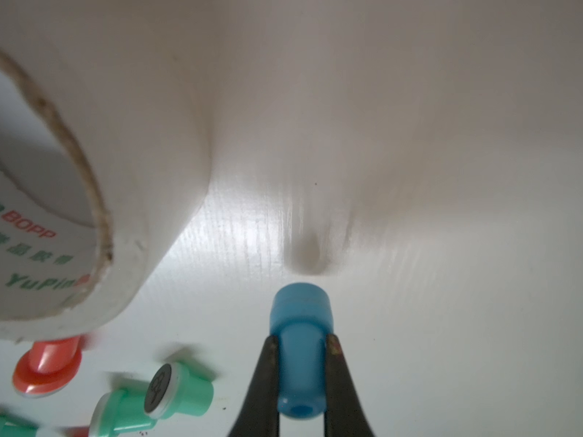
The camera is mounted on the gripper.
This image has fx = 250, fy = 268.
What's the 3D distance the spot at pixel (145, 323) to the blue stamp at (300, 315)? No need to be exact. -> 10cm.
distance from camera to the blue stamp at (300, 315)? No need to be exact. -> 9cm.
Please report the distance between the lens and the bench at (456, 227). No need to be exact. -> 11cm.
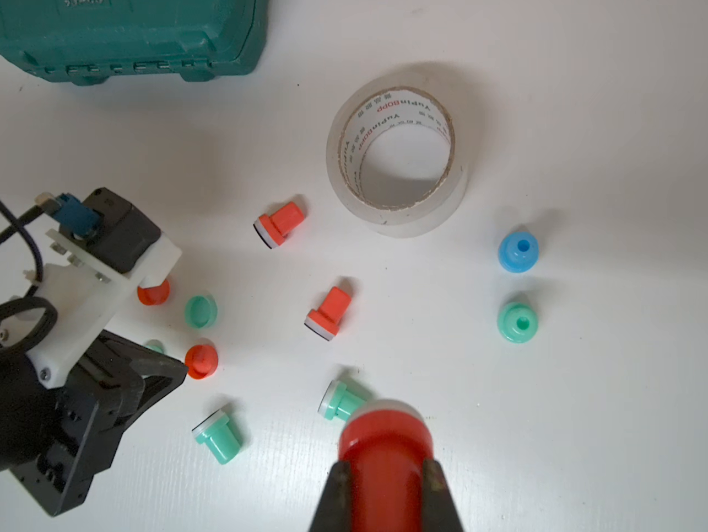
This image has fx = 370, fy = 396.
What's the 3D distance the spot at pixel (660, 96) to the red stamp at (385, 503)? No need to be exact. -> 31cm.
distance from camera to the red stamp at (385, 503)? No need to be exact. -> 8cm.
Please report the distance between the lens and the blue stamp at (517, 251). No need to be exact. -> 23cm.
